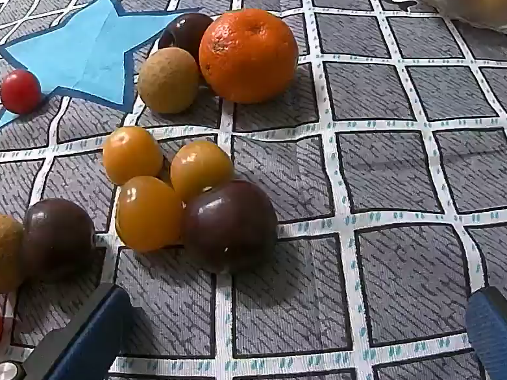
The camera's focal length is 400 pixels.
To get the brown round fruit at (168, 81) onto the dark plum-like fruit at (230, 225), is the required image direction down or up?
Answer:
Down.
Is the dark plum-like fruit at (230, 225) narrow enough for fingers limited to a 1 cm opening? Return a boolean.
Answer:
False
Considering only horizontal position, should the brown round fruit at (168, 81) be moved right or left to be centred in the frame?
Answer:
Right.
